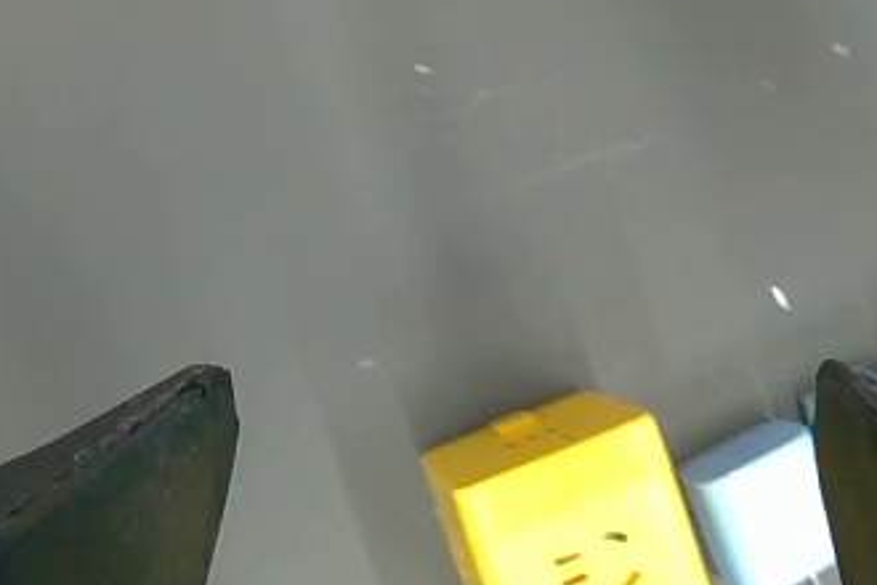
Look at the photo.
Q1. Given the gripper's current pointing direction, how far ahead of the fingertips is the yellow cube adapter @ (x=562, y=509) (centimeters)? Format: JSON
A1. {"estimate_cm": 4.5}

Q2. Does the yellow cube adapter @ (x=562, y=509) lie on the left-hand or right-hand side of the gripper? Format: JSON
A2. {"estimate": "right"}

